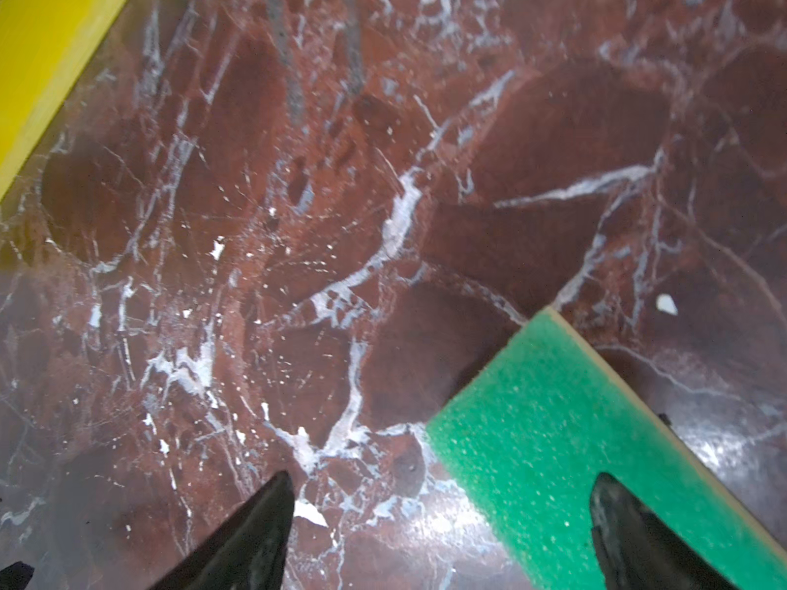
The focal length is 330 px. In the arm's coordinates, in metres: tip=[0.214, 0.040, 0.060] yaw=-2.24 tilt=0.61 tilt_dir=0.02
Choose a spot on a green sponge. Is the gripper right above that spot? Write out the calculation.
Green sponge: at (546, 423)
Where the gripper would land: (478, 438)
Error right in the picture ~ 0.025 m
Error up in the picture ~ 0.010 m
Picture right, in the arm's axes = (cos(yaw), sin(yaw)) = (cos(-2.24), sin(-2.24)) = (-0.620, -0.784)
Picture up, in the arm's axes = (-sin(yaw), cos(yaw)) = (0.784, -0.620)
Move = error right * picture right + error up * picture up = 0.025 * (-0.620, -0.784) + 0.010 * (0.784, -0.620) = (-0.008, -0.026) m
Target = tip + move = (0.214, 0.040) + (-0.008, -0.026) = (0.206, 0.014) m
Length of the move = sqrt((-0.008)**2 + (-0.026)**2) = 0.027 m
Lined up (within 0.02 m)? 0.027 >= 0.02, so no
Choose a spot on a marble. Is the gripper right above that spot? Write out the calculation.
Marble: at (314, 189)
Where the gripper would land: (478, 438)
Error right in the picture ~ -0.100 m
Error up in the picture ~ 0.105 m
Picture right, in the arm's axes = (cos(yaw), sin(yaw)) = (cos(-2.24), sin(-2.24)) = (-0.620, -0.784)
Picture up, in the arm's axes = (-sin(yaw), cos(yaw)) = (0.784, -0.620)
Move = error right * picture right + error up * picture up = -0.100 * (-0.620, -0.784) + 0.105 * (0.784, -0.620) = (0.144, 0.013) m
Target = tip + move = (0.214, 0.040) + (0.144, 0.013) = (0.358, 0.053) m
Length of the move = sqrt(0.144**2 + 0.013**2) = 0.145 m
Lined up (within 0.02 m)? 0.145 >= 0.02, so no
